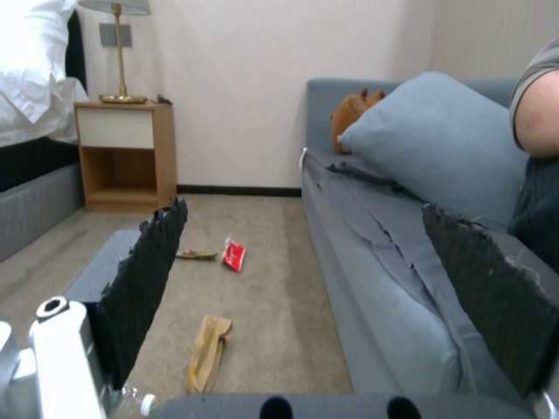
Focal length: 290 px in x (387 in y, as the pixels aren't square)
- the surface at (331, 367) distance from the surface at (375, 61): 1482 mm
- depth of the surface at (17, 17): 1398 mm
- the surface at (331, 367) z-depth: 767 mm
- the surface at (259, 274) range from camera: 1119 mm
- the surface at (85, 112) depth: 1416 mm
